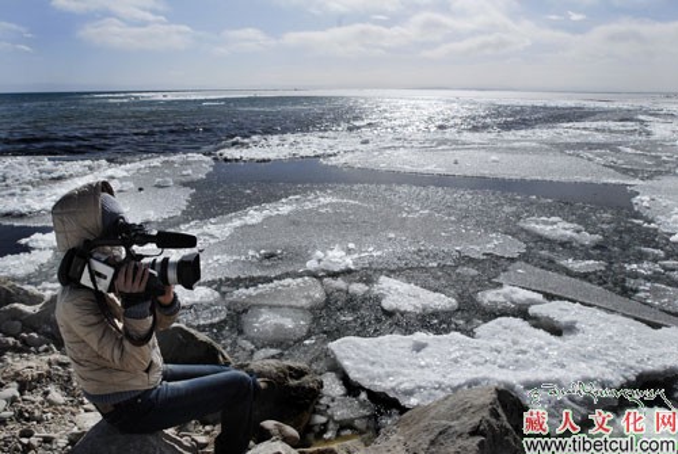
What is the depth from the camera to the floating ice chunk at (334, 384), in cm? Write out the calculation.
Opposite edges: (321, 390), (345, 390)
Real span across the line of sight ≈ 22.3 cm
Apparent span = 345 − 321 = 24 px
Focal length ≈ 470 px
Distance from the camera = focal length × real span / apparent span = 470 × 22.3 / 24 = 436.7 cm
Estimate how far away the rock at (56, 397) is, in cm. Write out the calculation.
Opposite edges: (46, 394), (65, 402)
Real span across the line of sight ≈ 16.1 cm
Apparent span = √((65 − 46)² + (402 − 394)²) = 21 px
Distance from the camera = focal length × real span / apparent span = 470 × 16.1 / 21 = 360.3 cm
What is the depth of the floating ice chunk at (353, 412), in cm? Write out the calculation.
Opposite edges: (328, 415), (368, 402)
Real span across the line of sight ≈ 36.6 cm
Apparent span = √((368 − 328)² + (415 − 402)²) = 42 px
Distance from the camera = focal length × real span / apparent span = 470 × 36.6 / 42 = 409.6 cm
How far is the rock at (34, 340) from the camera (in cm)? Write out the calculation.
Opposite edges: (19, 337), (48, 343)
Real span across the line of sight ≈ 28.7 cm
Apparent span = √((48 − 19)² + (343 − 337)²) = 30 px
Distance from the camera = focal length × real span / apparent span = 470 × 28.7 / 30 = 449.6 cm
